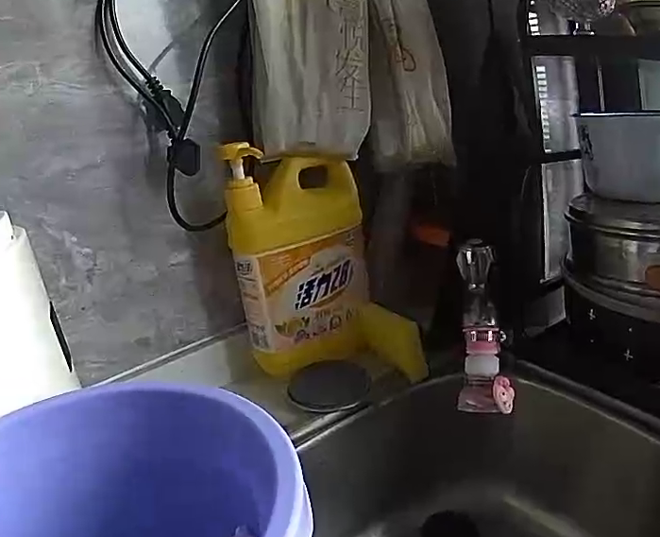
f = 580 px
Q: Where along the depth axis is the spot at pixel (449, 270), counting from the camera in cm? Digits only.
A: 66.2
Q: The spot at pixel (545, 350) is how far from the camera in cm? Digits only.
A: 58.1
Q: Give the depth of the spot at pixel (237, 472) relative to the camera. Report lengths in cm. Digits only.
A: 24.8
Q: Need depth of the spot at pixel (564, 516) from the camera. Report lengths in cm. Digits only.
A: 52.8
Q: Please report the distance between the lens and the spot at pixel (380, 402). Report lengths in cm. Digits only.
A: 54.4
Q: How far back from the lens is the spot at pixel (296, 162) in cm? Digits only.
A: 56.8
